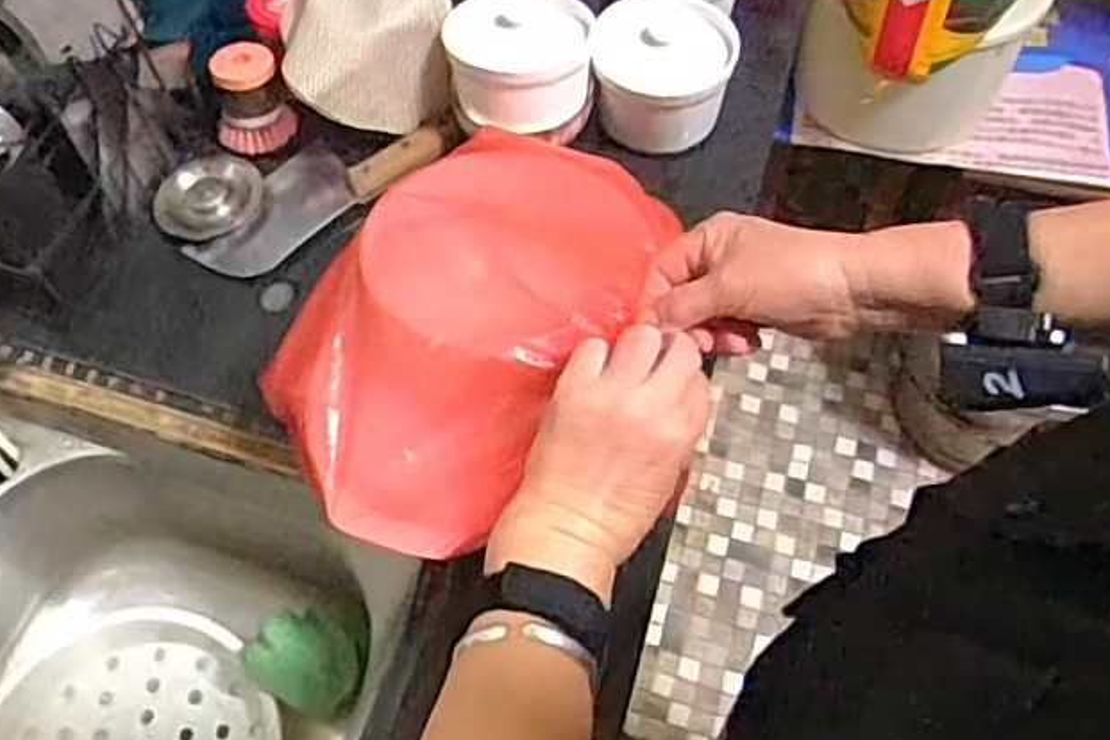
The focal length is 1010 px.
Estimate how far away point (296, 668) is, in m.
0.682
